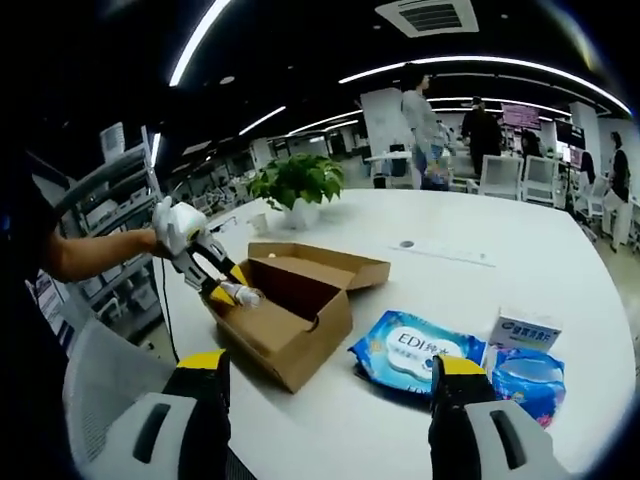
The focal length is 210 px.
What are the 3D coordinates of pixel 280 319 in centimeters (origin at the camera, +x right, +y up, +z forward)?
(-9.9, -12.6, 40.4)

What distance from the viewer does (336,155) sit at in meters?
5.548

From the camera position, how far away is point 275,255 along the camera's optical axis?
55.4 cm

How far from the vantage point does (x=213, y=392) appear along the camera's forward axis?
64mm

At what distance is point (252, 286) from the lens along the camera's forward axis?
0.498m

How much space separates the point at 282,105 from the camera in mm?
4226

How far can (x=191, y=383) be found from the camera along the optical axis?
6.6 centimetres

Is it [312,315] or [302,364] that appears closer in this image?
[302,364]

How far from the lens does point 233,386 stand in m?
0.278

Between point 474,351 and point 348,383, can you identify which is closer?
point 474,351

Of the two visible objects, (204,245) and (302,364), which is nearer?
(302,364)

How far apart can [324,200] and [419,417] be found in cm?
111.8

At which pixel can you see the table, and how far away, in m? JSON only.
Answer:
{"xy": [480, 255], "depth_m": 0.429}

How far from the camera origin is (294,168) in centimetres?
69.9

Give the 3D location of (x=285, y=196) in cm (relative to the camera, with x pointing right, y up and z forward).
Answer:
(-15.1, 20.5, 69.1)

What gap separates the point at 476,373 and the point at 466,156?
125.13 inches

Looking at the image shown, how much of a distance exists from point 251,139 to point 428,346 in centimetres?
665.0

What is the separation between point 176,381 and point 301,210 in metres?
0.775
